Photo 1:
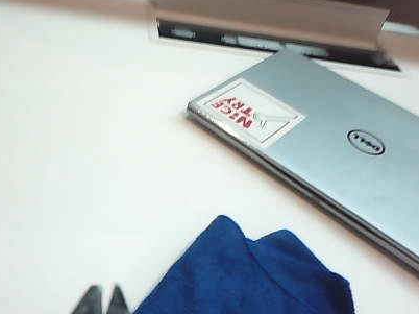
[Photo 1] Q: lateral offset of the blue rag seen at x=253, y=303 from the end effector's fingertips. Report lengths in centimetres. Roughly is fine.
Right: 8 cm

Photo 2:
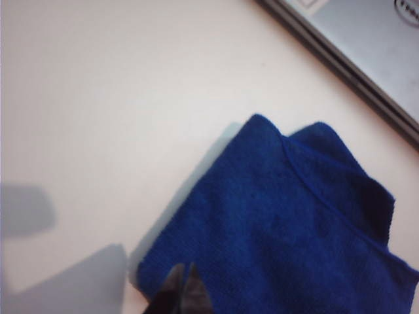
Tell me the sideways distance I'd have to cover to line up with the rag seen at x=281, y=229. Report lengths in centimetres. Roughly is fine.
Right: 5 cm

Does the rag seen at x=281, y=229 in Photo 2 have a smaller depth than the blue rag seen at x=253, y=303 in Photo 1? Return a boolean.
True

